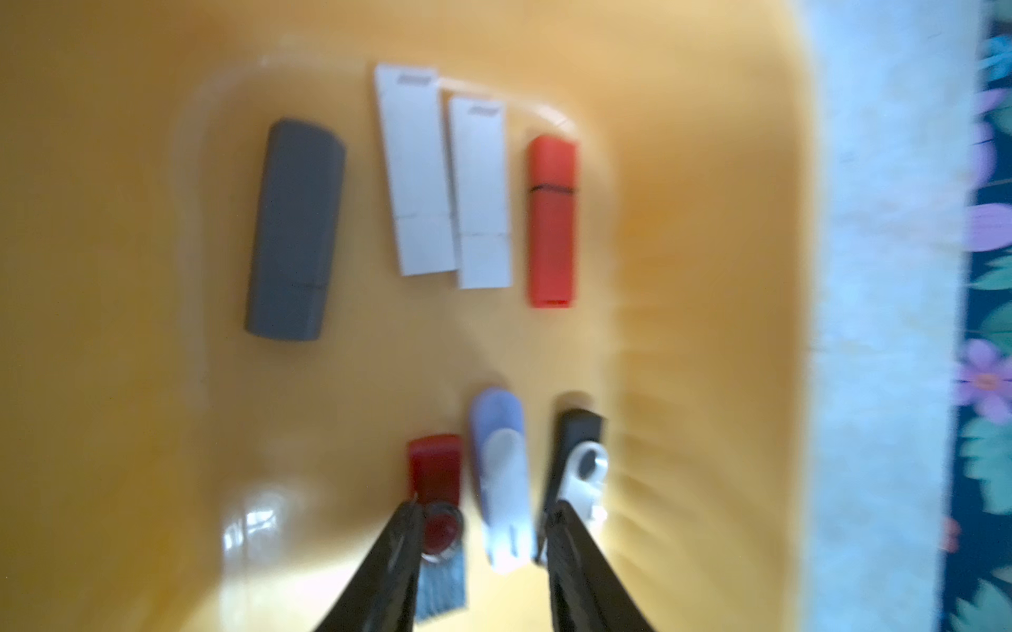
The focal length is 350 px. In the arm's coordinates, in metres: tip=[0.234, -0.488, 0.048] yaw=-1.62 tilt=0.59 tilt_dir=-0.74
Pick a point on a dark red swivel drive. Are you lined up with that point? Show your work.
Dark red swivel drive: pixel (436, 470)
Where the gripper would land: (466, 481)
Offset right in the image ≈ -0.009 m
Offset up in the image ≈ 0.005 m
Image right, in the arm's axes = (cos(yaw), sin(yaw)) = (cos(-1.62), sin(-1.62)) = (-0.049, -0.999)
Image up, in the arm's axes = (-sin(yaw), cos(yaw)) = (0.999, -0.049)
Move = offset right · image right + offset up · image up = -0.009 · (-0.049, -0.999) + 0.005 · (0.999, -0.049) = (0.005, 0.009) m
Target = tip + move = (0.234, -0.488) + (0.005, 0.009) = (0.239, -0.479) m
Length of the move = √(0.005² + 0.009²) = 0.010 m
Lined up (within 0.02 m)? 0.010 < 0.02, so yes
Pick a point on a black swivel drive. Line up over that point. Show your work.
Black swivel drive: pixel (575, 443)
Where the gripper would land: (466, 481)
Offset right in the image ≈ 0.041 m
Offset up in the image ≈ 0.006 m
Image right, in the arm's axes = (cos(yaw), sin(yaw)) = (cos(-1.62), sin(-1.62)) = (-0.049, -0.999)
Image up, in the arm's axes = (-sin(yaw), cos(yaw)) = (0.999, -0.049)
Move = offset right · image right + offset up · image up = 0.041 · (-0.049, -0.999) + 0.006 · (0.999, -0.049) = (0.004, -0.041) m
Target = tip + move = (0.234, -0.488) + (0.004, -0.041) = (0.238, -0.529) m
Length of the move = √(0.004² + (-0.041)²) = 0.041 m
Lined up to begin with (within 0.02 m)? 0.041 ≥ 0.02, so no
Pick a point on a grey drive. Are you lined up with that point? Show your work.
Grey drive: pixel (296, 230)
Where the gripper would land: (466, 481)
Offset right in the image ≈ -0.048 m
Offset up in the image ≈ 0.072 m
Image right, in the arm's axes = (cos(yaw), sin(yaw)) = (cos(-1.62), sin(-1.62)) = (-0.049, -0.999)
Image up, in the arm's axes = (-sin(yaw), cos(yaw)) = (0.999, -0.049)
Move = offset right · image right + offset up · image up = -0.048 · (-0.049, -0.999) + 0.072 · (0.999, -0.049) = (0.074, 0.044) m
Target = tip + move = (0.234, -0.488) + (0.074, 0.044) = (0.308, -0.444) m
Length of the move = √(0.074² + 0.044²) = 0.086 m
Lined up (within 0.02 m)? 0.086 ≥ 0.02, so no
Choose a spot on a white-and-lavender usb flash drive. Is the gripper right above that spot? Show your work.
White-and-lavender usb flash drive: pixel (500, 466)
Where the gripper would land: (466, 481)
Offset right in the image ≈ 0.010 m
Offset up in the image ≈ 0.005 m
Image right, in the arm's axes = (cos(yaw), sin(yaw)) = (cos(-1.62), sin(-1.62)) = (-0.049, -0.999)
Image up, in the arm's axes = (-sin(yaw), cos(yaw)) = (0.999, -0.049)
Move = offset right · image right + offset up · image up = 0.010 · (-0.049, -0.999) + 0.005 · (0.999, -0.049) = (0.005, -0.010) m
Target = tip + move = (0.234, -0.488) + (0.005, -0.010) = (0.239, -0.498) m
Length of the move = √(0.005² + (-0.010)²) = 0.011 m
Lined up (within 0.02 m)? 0.011 < 0.02, so yes
